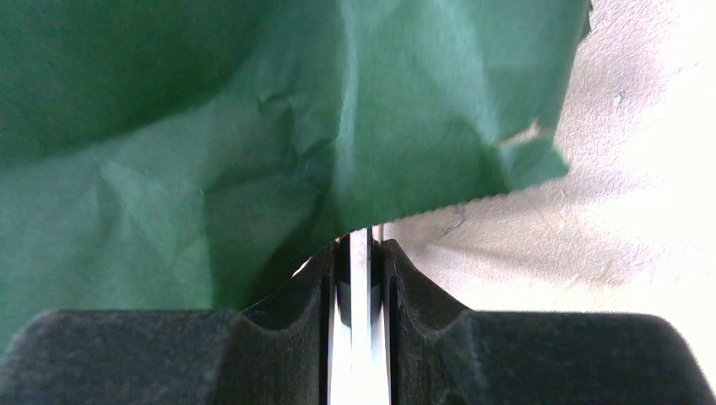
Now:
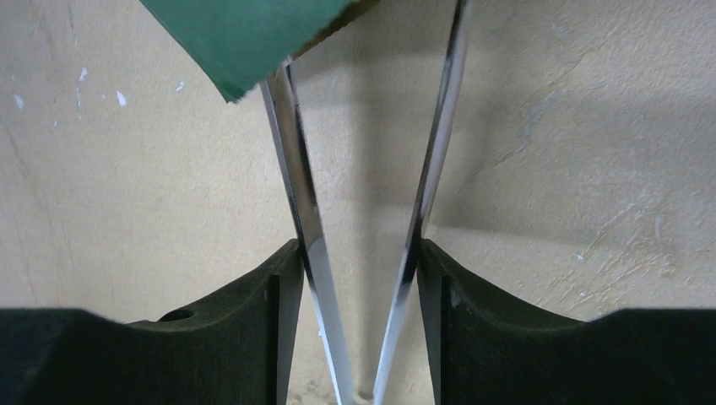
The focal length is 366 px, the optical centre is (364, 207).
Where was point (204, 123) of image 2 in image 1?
hidden
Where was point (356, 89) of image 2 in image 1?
hidden
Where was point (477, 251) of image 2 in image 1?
hidden
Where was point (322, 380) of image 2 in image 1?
out of view
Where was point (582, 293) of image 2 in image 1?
hidden
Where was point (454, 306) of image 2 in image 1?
on the gripper
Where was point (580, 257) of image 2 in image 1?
hidden
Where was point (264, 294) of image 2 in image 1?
on the gripper
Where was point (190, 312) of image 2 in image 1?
on the gripper
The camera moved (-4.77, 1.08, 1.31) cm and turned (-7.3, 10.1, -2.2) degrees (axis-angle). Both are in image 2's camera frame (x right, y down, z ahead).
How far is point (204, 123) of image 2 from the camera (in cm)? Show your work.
Same point in image 1: hidden, so can't triangulate
Estimated depth ≈ 17.1 cm
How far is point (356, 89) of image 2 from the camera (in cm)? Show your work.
Same point in image 1: hidden, so can't triangulate
Estimated depth ≈ 14.4 cm
